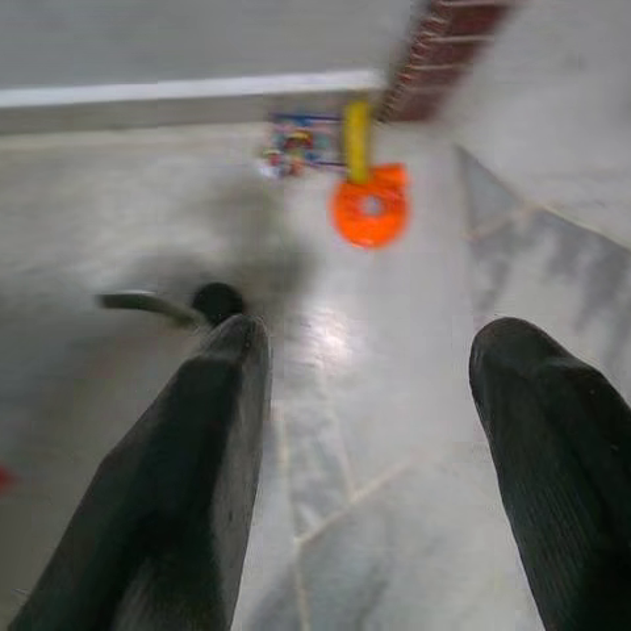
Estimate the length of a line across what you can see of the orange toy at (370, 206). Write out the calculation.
Real size ≈ 8.7 cm
Opposite edges: (333, 208), (406, 205)
Apparent size = √((406 - 333)² + (208 - 205)²) = 73 px
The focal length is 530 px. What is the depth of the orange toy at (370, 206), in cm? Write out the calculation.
Distance from the camera = focal length × real size / apparent size = 530 × 8.7 / 73 = 63.2 cm
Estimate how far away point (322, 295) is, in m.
0.638
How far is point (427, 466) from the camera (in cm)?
65.5
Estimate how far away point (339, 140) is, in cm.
61.7
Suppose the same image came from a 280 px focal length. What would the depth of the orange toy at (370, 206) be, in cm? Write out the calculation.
Distance from the camera = focal length × real size / apparent size = 280 × 8.7 / 73 = 33.4 cm
